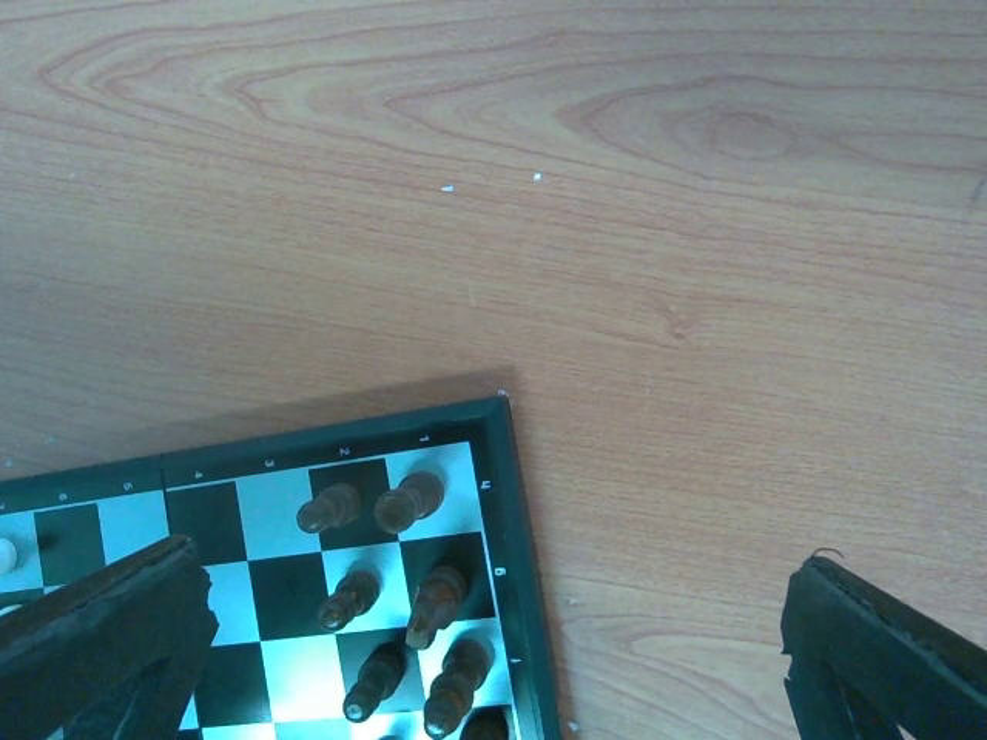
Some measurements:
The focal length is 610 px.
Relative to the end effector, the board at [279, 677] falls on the left.
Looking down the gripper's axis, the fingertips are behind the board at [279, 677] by 8 cm.
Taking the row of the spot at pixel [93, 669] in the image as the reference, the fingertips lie above it.
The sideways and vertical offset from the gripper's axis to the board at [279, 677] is 9 cm to the left and 13 cm down.
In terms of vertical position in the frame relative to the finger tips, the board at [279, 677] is further down.
